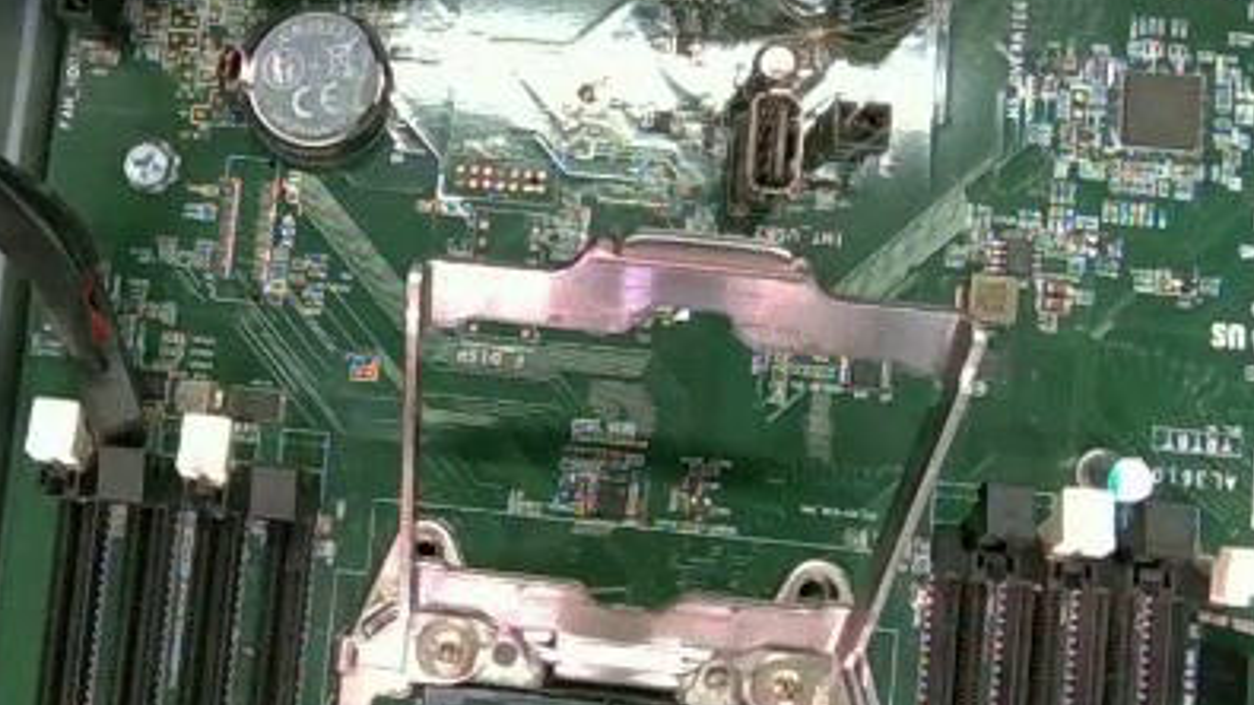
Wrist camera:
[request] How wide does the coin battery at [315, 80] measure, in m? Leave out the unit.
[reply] 0.021
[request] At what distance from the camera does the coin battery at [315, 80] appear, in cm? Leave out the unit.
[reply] 18.2
